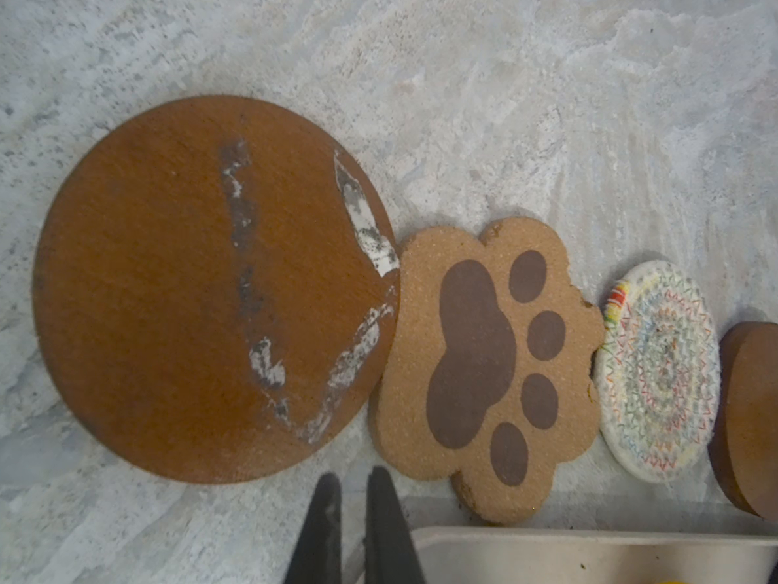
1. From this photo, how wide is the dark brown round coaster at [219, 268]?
About 107 millimetres.
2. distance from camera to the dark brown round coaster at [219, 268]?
About 129 millimetres.
